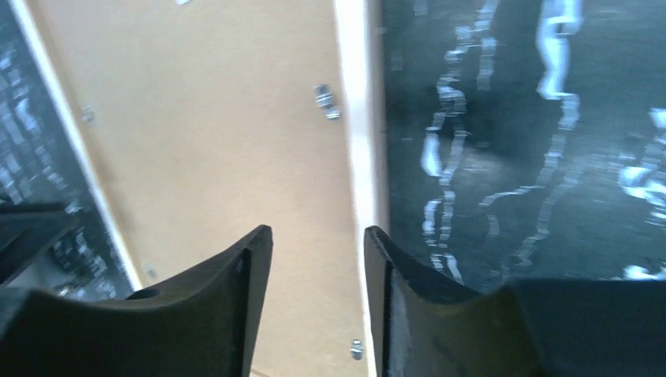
In the left-right direction, the white strip @ [123, 251] is displaced from the claw by 26.0 cm to the left.
To be level with the white strip @ [123, 251], the gripper must still advance 14.1 cm.
